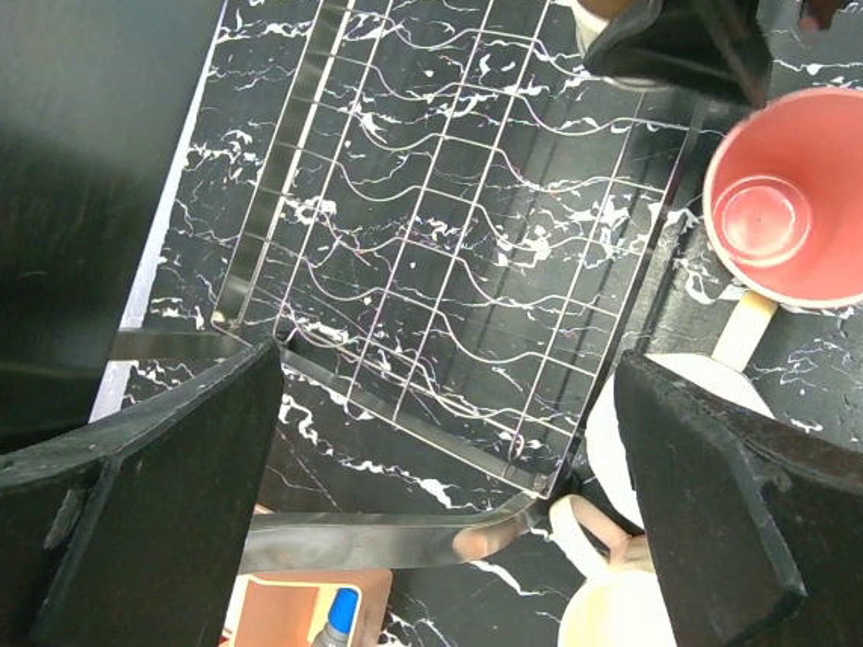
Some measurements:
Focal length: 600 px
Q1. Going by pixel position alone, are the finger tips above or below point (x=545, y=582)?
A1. above

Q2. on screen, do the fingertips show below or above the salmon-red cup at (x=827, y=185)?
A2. below

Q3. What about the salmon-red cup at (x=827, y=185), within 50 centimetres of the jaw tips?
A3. yes

